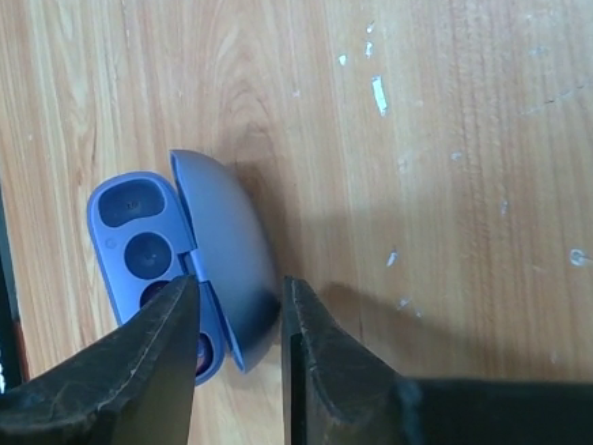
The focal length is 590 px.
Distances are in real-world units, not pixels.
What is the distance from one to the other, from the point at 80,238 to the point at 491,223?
16.7 cm

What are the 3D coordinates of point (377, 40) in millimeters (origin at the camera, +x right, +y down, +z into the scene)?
(18, -42, 135)

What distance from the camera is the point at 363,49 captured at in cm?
13.7

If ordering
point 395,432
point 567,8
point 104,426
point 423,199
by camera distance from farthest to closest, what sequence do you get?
1. point 423,199
2. point 567,8
3. point 104,426
4. point 395,432

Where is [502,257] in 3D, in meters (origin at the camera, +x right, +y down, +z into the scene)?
(0.042, 0.007, 0.123)

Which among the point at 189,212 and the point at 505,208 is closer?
the point at 505,208

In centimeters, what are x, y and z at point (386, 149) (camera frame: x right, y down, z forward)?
(2.1, -1.7, 13.7)

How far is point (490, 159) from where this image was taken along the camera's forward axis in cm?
12.2

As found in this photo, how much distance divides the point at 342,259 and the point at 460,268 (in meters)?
0.031

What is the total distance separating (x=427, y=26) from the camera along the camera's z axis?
12.7 cm

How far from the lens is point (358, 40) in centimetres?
13.8

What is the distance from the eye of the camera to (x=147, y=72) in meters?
0.189

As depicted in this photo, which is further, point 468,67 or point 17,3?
point 17,3

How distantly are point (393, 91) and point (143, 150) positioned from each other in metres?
0.097

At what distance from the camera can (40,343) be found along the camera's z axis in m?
0.267

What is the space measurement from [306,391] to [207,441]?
13.3 cm

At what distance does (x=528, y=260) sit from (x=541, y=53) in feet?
0.132

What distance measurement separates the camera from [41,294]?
260 millimetres

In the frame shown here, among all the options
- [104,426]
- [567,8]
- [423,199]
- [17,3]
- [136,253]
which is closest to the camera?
[104,426]

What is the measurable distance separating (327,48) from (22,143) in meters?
0.168

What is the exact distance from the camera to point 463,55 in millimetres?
123

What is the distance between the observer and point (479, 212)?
0.125 metres

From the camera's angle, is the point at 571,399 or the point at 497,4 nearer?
the point at 571,399
